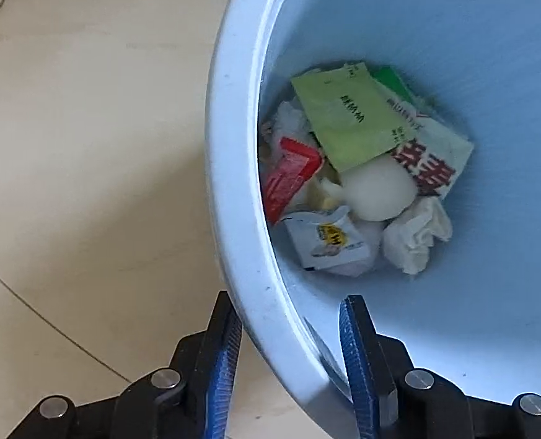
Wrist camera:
[request] Which one is closer to the lens, the tiled floor near 39,148 or the point at 500,358, in this image?
[reply] point at 500,358
[request] Which of the tissue wad near 417,238 and the bin near 238,173 is at the greater distance from the camera?
[reply] tissue wad
[request] What's the camera's distance to the point at 82,292, in cm?
[reply] 38.7
[request] Is the camera closer to the point at 143,199 than to the point at 380,428?
[reply] nope
[request] How far does the point at 487,315 lie from the point of view of this shot, in cm?
[reply] 20.1
[request] The point at 79,161 is how far from the camera, in cm?
[reply] 38.1
[request] What's the range from the camera to the point at 230,30, in cm?
[reply] 9.0
[request] Measure how far the point at 380,428 and the bin near 238,173 are from each other. In cm, please.
[reply] 6.4
